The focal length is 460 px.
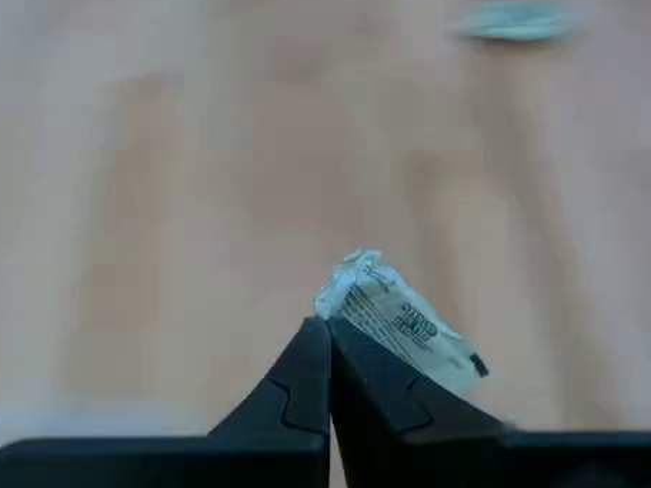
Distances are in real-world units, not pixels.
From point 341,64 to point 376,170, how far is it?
3.24 inches

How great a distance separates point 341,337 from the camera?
9.3 cm

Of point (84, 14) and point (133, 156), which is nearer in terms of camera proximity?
point (133, 156)

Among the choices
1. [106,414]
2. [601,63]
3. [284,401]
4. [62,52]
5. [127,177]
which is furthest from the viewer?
[62,52]

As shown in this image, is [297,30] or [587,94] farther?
[297,30]

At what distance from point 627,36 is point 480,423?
0.318 meters

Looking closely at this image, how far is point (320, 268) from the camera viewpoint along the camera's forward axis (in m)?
0.237

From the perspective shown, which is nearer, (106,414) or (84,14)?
(106,414)

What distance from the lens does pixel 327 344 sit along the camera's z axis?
0.090 meters

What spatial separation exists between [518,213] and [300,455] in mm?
236

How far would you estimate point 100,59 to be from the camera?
12.12 inches

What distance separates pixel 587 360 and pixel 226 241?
0.179 m

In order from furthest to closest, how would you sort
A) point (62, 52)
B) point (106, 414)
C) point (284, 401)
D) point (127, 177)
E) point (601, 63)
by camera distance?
point (62, 52) > point (601, 63) > point (127, 177) > point (106, 414) > point (284, 401)

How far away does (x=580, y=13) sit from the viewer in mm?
304

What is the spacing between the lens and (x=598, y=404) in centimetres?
20.7

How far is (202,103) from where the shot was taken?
28.7cm

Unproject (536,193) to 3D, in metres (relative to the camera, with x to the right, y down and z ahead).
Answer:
(0.108, -0.026, 0.251)

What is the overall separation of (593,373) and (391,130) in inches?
6.18

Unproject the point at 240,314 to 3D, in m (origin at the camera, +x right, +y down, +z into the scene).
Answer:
(-0.043, 0.035, 0.228)

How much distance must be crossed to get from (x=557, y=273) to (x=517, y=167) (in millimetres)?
61

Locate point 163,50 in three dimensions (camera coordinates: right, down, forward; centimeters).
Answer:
(-11.1, -13.3, 30.8)

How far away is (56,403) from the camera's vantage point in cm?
21.1

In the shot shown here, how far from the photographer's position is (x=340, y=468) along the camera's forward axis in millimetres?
197
